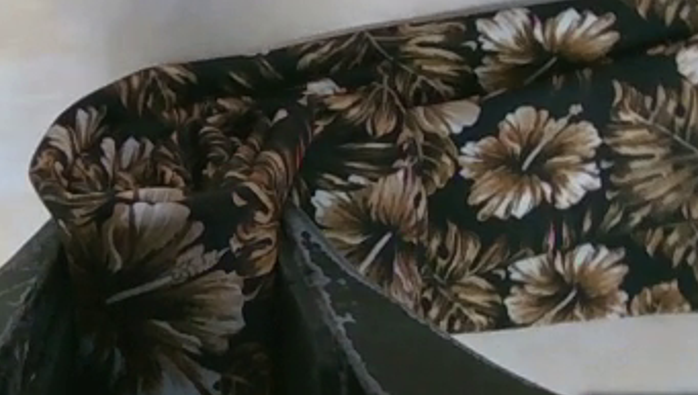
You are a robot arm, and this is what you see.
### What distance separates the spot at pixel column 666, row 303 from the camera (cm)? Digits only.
18.9

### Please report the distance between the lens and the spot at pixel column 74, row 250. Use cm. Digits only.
11.1

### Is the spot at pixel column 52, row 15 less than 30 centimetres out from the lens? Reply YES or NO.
YES

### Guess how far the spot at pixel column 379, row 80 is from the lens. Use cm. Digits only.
16.1

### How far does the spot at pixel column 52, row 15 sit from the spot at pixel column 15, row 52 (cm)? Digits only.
1.0

